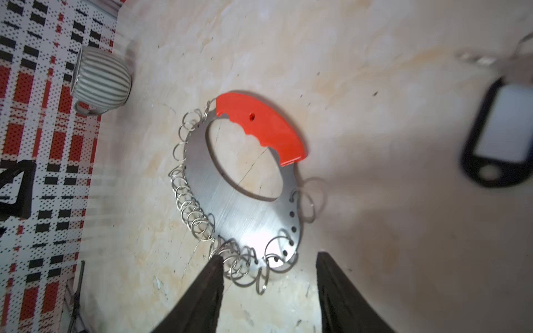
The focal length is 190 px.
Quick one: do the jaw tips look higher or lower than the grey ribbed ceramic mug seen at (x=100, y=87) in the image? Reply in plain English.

In the image, the jaw tips appear lower than the grey ribbed ceramic mug seen at (x=100, y=87).

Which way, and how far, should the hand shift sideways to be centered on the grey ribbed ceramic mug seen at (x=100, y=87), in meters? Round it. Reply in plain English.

The off-center distance of the grey ribbed ceramic mug seen at (x=100, y=87) from the gripper centerline is 0.30 meters left.

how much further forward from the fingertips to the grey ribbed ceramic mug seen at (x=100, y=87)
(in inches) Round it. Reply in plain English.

The forward distance from the fingertips along the tool axis to the grey ribbed ceramic mug seen at (x=100, y=87) is 12 inches.

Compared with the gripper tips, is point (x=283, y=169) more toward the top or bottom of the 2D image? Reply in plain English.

Point (x=283, y=169) is closer to the top edge than the gripper tips.

